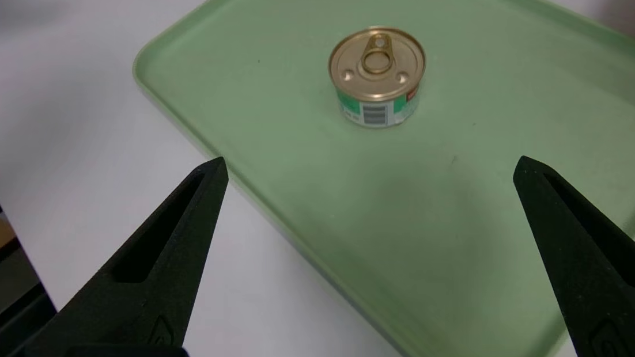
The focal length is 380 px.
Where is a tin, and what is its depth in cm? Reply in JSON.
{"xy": [377, 77], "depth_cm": 25.0}
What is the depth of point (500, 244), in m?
0.224
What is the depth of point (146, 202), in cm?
27.4
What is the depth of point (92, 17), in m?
0.382
